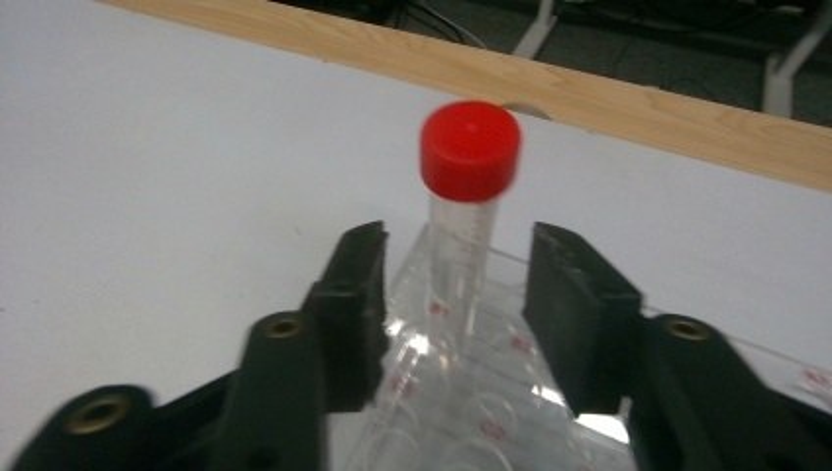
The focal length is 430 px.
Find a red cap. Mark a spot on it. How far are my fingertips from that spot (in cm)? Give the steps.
Where the fingertips would meet: at (449, 267), depth ~ 11.2 cm
Red cap: at (471, 130), depth ~ 8.4 cm
Ahead = object depth - fingertip depth = 8.4 - 11.2 = -2.8 cm
Right of the fingertips ~ 0.2 cm
Down from the fingertips ~ -2.9 cm
Distance = sqrt(ahead**2 + right**2 + down**2) = sqrt((-2.8)**2 + 0.2**2 + (-2.9)**2) = 4.0 cm
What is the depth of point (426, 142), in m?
0.085
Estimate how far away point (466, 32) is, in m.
1.514
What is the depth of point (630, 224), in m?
0.228
